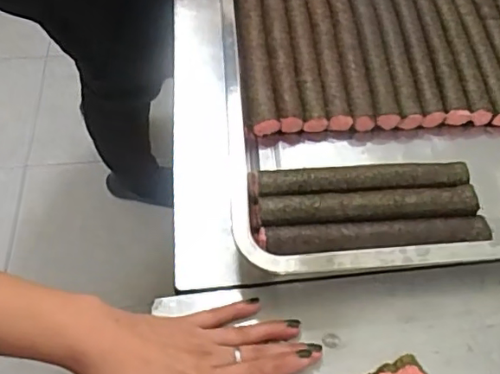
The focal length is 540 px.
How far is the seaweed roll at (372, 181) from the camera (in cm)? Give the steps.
Edge pixels: (248, 184), (469, 173)
True size: about 20.9 cm
Size in pixels = sqrt((469 - 248)^2 + (184 - 173)^2) = 221 px
Depth = focal length * true size / size in pixels = 540 * 20.9 / 221 = 51.1 cm
